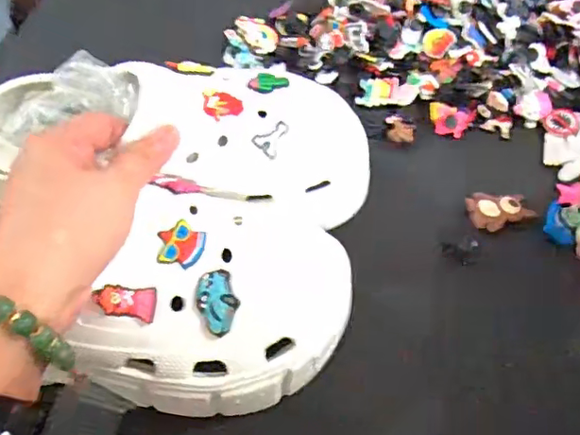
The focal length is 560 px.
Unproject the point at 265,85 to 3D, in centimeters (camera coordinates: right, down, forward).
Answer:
(-1.5, -8.3, 35.6)

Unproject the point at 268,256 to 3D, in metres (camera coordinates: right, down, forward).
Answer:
(-0.012, 0.022, 0.315)

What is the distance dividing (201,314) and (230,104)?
0.127 m

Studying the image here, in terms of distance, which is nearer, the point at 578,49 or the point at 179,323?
the point at 179,323

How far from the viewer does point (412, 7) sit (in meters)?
0.487

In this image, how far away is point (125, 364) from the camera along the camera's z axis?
0.968 ft

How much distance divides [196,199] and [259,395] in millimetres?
114

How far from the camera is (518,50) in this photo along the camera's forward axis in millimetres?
459

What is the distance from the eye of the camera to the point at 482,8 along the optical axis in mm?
483

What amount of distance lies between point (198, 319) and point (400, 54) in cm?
29.9

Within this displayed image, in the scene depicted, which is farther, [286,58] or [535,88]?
[286,58]

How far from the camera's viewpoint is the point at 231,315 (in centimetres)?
29.6

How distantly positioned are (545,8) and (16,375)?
19.21 inches

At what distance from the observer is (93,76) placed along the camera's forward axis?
32.0cm

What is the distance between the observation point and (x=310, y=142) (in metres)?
0.344

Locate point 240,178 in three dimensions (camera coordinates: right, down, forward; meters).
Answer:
(-0.030, -0.024, 0.343)

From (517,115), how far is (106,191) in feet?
1.062

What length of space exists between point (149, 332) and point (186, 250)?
4.7 centimetres

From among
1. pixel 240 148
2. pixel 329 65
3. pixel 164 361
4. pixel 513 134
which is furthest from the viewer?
pixel 329 65

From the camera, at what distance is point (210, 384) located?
29.7cm

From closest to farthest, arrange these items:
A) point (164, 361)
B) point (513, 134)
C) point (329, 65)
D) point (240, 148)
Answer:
point (164, 361) → point (240, 148) → point (513, 134) → point (329, 65)

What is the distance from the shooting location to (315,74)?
19.14 inches

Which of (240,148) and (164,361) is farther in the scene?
(240,148)
